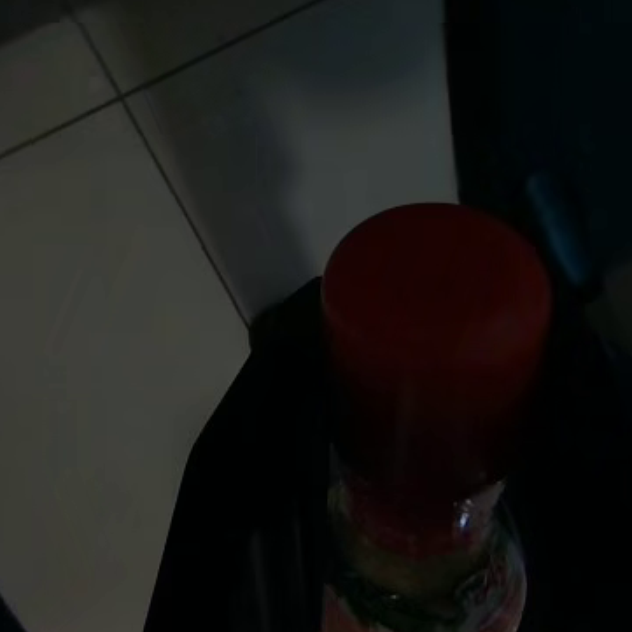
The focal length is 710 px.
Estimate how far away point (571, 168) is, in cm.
65.9
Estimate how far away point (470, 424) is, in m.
0.073
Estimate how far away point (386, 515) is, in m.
0.087
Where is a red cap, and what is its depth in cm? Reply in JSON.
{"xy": [435, 293], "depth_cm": 7.1}
